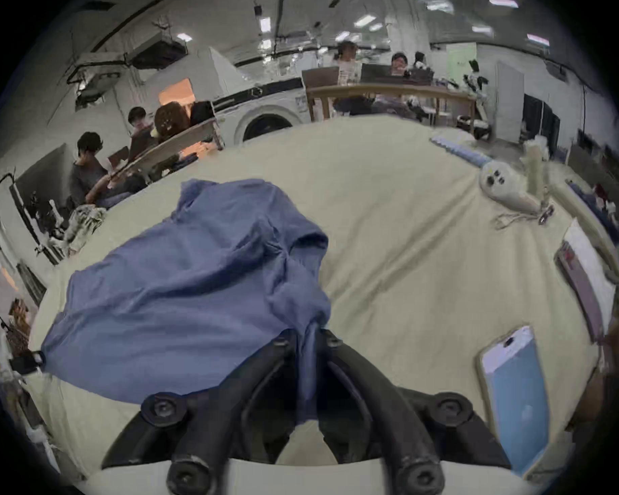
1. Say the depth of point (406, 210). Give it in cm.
23.0
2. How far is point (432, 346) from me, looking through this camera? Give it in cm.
11.7
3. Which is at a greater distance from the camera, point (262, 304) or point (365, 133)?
point (365, 133)
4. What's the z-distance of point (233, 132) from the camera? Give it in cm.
102.2
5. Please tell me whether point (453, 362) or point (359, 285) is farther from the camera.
point (359, 285)
